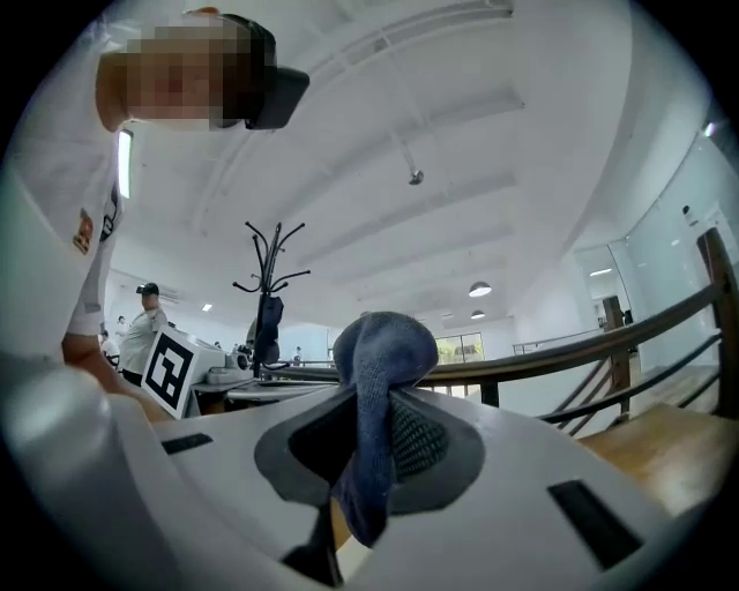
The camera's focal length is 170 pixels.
distance between the dark blue cloth located at (377, 369) and pixel (499, 233):
5.48 metres
distance between pixel (415, 214) and pixel (373, 236):
1.14 metres
distance between pixel (514, 188) and pixel (516, 249):
2.03 metres
distance between pixel (379, 276) and pixel (431, 279):
1.83 metres
the dark blue cloth located at (377, 369) range from camera:
0.10 metres
pixel (514, 188) observed depth:
2.79 metres
pixel (379, 276) to pixel (373, 236) depth separation:
1.51 metres
